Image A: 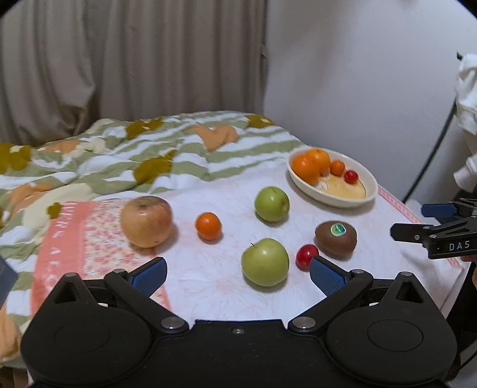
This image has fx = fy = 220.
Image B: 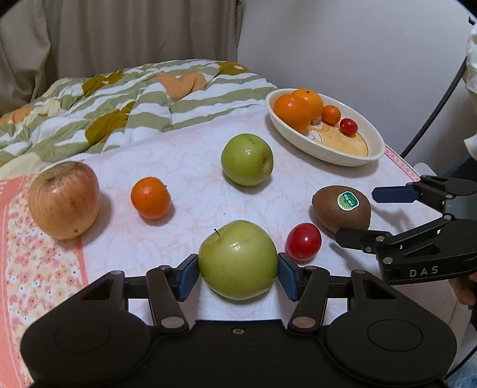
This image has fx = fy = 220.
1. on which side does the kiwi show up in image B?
Right.
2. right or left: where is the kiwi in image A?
Right.
